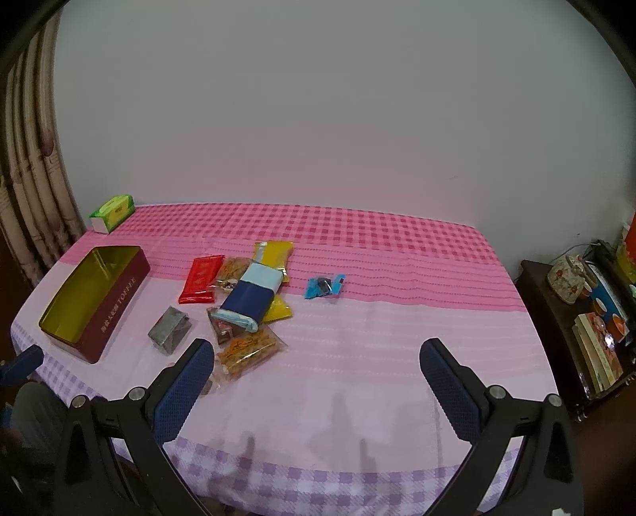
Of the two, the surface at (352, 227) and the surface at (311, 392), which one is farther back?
I'd go with the surface at (352, 227).
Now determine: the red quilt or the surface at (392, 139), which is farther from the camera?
I don't see a red quilt.
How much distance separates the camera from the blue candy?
Roughly 359 millimetres from the viewpoint.
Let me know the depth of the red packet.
It's roughly 372 millimetres from the lens.
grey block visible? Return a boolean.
True
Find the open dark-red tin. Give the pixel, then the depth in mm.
(115, 310), 299 millimetres
